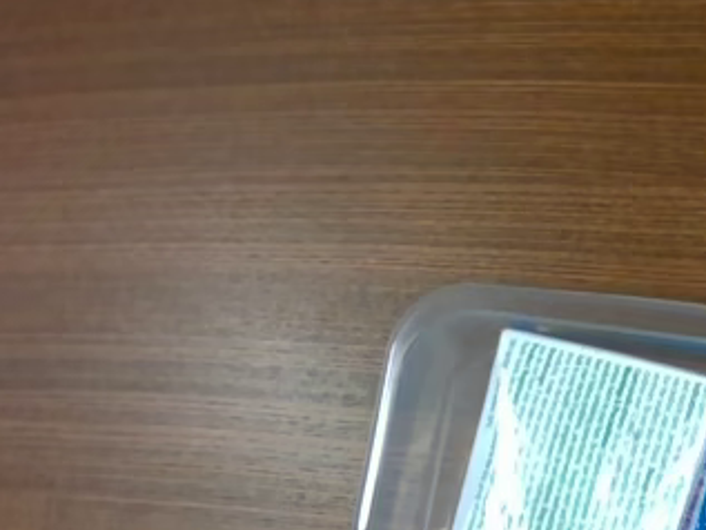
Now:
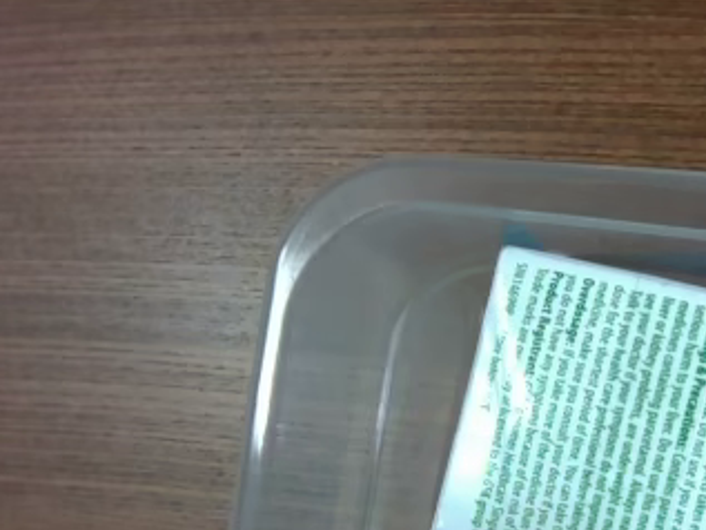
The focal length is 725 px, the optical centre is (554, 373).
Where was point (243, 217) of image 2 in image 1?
[330, 307]
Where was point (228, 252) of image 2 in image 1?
[316, 333]
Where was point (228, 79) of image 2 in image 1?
[322, 208]
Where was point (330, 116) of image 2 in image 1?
[397, 236]
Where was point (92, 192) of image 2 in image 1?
[216, 287]
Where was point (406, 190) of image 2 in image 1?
[451, 290]
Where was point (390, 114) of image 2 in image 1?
[441, 236]
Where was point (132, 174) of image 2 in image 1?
[247, 274]
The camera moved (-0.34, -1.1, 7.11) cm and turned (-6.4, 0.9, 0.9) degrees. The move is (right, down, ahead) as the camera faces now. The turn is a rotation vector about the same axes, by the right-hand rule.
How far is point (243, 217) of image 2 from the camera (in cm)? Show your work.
In image 1: (330, 307)
Lens distortion: small
Without the rotation = (330, 307) rotated by (6.4, -0.9, -0.9) degrees = (312, 227)
Shift in x = 312 − 243 = 69 px
Pixels from centre = 312 − 554 = -242 px
Depth = (focal length × move right − pixels from centre × move ahead) ÷ shift = (725 × (-0.34) − (-242) × 7.11) ÷ 69 = (-246.5 − (-1720.62)) ÷ 69 = 1474.12 ÷ 69 = 21.4 cm
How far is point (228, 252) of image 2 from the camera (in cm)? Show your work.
In image 1: (316, 333)
Lens distortion: small
Without the rotation = (316, 333) rotated by (6.4, -0.9, -0.9) degrees = (299, 254)
Shift in x = 299 − 228 = 71 px
Pixels from centre = 299 − 554 = -255 px
Depth = (focal length × move right − pixels from centre × move ahead) ÷ shift = (725 × (-0.34) − (-255) × 7.11) ÷ 71 = (-246.5 − (-1813.05)) ÷ 71 = 1566.55 ÷ 71 = 22.1 cm
